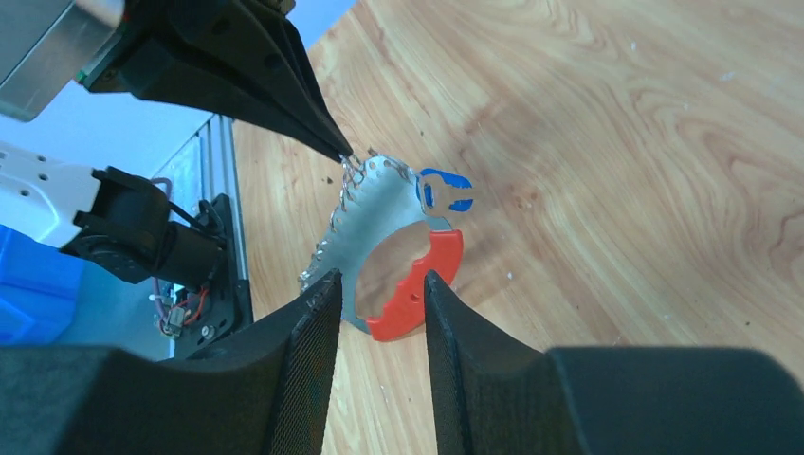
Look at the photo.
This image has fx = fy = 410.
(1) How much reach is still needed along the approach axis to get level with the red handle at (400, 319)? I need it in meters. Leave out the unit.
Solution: 0.049
